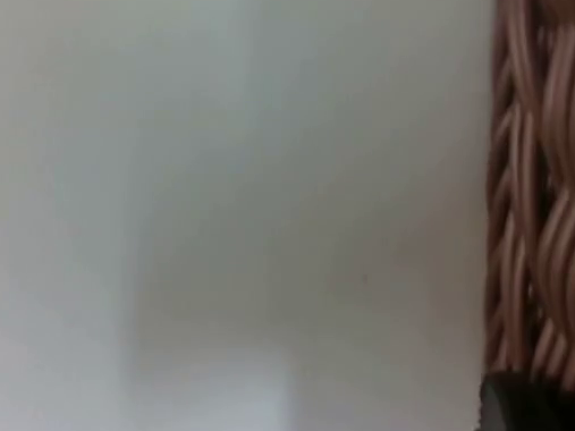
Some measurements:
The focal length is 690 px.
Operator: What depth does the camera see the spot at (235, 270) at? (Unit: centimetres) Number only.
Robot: 13.3
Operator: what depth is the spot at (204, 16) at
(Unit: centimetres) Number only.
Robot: 12.2
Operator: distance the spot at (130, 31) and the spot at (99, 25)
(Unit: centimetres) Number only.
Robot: 0.5
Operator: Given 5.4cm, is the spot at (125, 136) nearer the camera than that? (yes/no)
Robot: No.
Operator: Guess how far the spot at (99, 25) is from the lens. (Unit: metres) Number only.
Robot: 0.117
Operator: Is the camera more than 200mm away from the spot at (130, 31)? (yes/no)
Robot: No.
